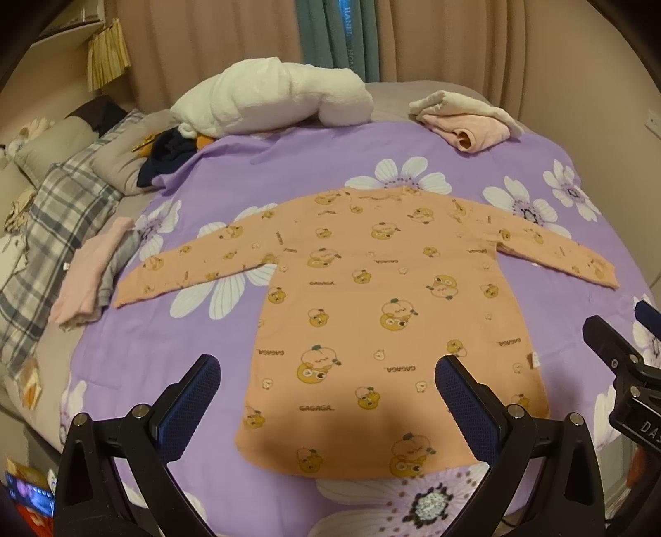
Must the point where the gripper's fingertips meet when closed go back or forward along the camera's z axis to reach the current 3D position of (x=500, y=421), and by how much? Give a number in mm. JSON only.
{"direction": "back", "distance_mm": 72}

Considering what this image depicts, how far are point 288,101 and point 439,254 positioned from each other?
1.501ft

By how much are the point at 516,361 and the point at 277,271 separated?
0.35 m

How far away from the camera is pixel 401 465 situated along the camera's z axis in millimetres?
195

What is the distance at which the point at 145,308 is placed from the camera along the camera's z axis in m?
0.35

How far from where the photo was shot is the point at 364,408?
0.24 metres

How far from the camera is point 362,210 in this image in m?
0.44

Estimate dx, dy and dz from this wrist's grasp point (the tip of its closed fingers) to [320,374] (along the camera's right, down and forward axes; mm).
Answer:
(-9, 64, 136)

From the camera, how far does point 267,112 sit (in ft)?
1.58

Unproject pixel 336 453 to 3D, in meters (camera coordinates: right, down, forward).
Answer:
(0.007, 0.166, 0.210)

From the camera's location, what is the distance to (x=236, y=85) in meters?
0.43

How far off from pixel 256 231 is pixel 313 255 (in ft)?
0.42

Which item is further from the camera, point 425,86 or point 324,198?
point 425,86

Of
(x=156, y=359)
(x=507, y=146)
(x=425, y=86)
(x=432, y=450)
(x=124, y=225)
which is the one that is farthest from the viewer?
(x=425, y=86)

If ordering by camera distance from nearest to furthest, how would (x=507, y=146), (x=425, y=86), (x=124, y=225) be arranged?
(x=124, y=225) < (x=507, y=146) < (x=425, y=86)

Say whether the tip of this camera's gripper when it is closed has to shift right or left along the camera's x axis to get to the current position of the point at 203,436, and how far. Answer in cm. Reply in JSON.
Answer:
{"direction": "left", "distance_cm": 14.4}

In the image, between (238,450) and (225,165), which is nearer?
(238,450)

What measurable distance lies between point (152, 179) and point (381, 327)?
728 mm

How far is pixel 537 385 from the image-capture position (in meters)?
0.22

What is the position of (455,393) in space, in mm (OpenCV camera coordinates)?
(51, 45, 88)

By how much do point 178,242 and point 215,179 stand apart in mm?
180

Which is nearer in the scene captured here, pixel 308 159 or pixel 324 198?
pixel 324 198

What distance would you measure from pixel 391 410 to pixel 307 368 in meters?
0.10

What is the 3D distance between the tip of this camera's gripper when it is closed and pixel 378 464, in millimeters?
163

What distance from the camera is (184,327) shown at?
0.33 metres

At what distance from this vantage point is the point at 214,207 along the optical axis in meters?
0.49

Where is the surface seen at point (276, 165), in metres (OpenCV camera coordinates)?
(-0.126, -0.283, 0.553)
